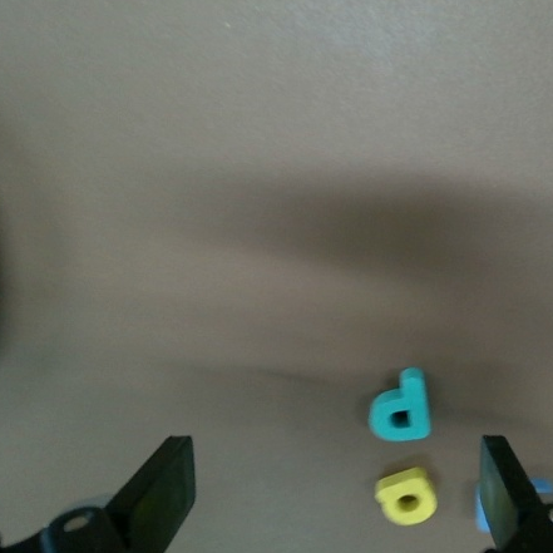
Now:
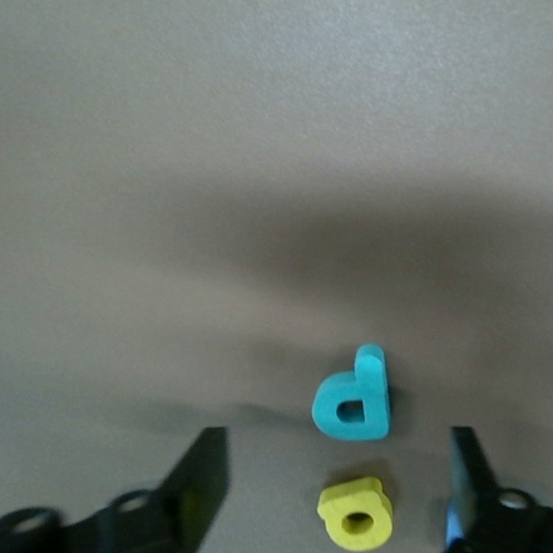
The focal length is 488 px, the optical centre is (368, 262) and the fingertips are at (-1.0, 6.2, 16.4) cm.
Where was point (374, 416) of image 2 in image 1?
[418, 422]
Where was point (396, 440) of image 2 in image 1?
[437, 437]
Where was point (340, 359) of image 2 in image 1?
[388, 379]
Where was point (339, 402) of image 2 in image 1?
[389, 413]
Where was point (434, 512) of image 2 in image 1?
[469, 491]
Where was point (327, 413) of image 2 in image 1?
[381, 422]
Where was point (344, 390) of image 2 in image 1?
[393, 405]
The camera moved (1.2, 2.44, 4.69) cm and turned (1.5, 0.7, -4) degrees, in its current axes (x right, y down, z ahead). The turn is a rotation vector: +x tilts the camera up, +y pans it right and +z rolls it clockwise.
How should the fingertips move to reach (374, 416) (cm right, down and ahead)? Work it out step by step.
Same point in image 1: (418, 422)
Lens distortion: small
With the camera's turn undone = (418, 422) rotated by (-1.5, -0.7, 4) degrees = (401, 439)
Shift in x = 401 - 374 = 27 px
Pixels from centre = 401 - 368 = 33 px
Depth = (focal length * move right - pixels from centre * move ahead) / shift = (488 * 1.2 - 33 * 4.69) / 27 = (585.6 - 154.77) / 27 = 430.83 / 27 = 16.0 cm
Right of the camera = (x - centre x) * depth / focal length = (374 - 368) * 16.0 / 488 = 0.2 cm
Down from the camera = (y - centre y) * depth / focal length = (416 - 262) * 16.0 / 488 = 5.0 cm
Offset = (right, down, depth) - fingertips = (0.2, 5.0, 16.0) - (-1.0, 6.2, 16.4) = (1.2, -1.2, -0.4) cm
Between the fingers? maybe
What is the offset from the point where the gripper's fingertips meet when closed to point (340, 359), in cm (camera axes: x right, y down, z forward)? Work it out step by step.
Same point in image 1: (388, 379)
Lens distortion: small
With the camera's turn undone = (388, 379) rotated by (-1.5, -0.7, 4) degrees = (373, 393)
Shift in y = 393 - 359 = 34 px
Pixels from centre = 393 - 262 = 131 px
Depth = (focal length * move down - pixels from centre * move ahead) / shift = (488 * 2.44 - 131 * 4.69) / 34 = (1190.72 - 614.39) / 34 = 576.33 / 34 = 17.0 cm
Right of the camera = (x - centre x) * depth / focal length = (340 - 368) * 17.0 / 488 = -1.0 cm
Down from the camera = (y - centre y) * depth / focal length = (359 - 262) * 17.0 / 488 = 3.4 cm
Offset = (right, down, depth) - fingertips = (-1.0, 3.4, 17.0) - (-1.0, 6.2, 16.4) = (0.0, -2.8, 0.6) cm
Between the fingers? no
